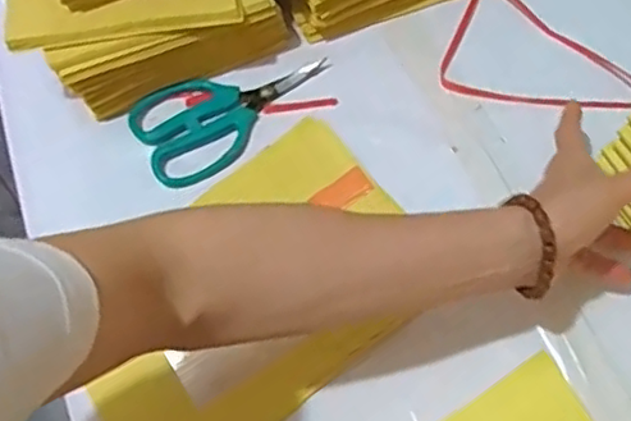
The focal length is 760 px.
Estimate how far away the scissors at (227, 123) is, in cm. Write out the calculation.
Edges: (149, 155), (328, 63)
True size across the view ≈ 15.5 cm
Size in pixels = √((328 − 149)² + (155 − 63)²) = 201 px
Distance = focal length × true size ÷ size in pixels = 760 × 15.5 ÷ 201 = 58.6 cm
